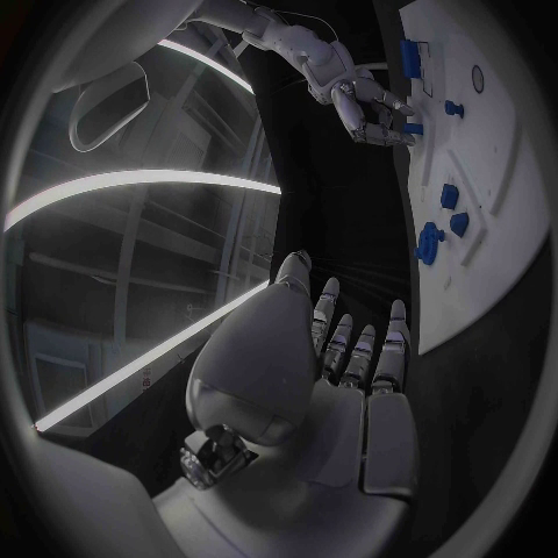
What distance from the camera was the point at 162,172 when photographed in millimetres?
1017

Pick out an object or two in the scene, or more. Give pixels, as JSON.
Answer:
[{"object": "blue knob", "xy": [427, 242]}, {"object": "board", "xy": [488, 176]}]

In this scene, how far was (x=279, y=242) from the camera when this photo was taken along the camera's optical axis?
1678mm

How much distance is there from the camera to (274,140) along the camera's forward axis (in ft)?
4.15

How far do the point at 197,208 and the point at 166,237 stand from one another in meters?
0.61

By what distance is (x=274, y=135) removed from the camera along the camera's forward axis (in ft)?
4.02

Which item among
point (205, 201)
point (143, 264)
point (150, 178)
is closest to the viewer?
point (150, 178)

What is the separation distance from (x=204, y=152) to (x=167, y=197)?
0.94 m

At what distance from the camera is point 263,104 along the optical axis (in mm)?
1027

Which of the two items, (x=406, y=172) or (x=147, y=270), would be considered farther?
(x=147, y=270)

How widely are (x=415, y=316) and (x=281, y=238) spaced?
1.52 m

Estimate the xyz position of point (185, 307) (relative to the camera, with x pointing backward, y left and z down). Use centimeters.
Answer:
(-199.6, 137.4, 32.2)

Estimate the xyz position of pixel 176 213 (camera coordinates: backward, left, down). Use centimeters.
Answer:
(-177.1, 141.5, -71.1)

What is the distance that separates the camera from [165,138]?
1.56m

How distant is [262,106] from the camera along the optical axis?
1.05 m

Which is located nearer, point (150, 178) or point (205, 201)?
point (150, 178)

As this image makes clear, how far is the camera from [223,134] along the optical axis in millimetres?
2159

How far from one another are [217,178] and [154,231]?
0.91 meters
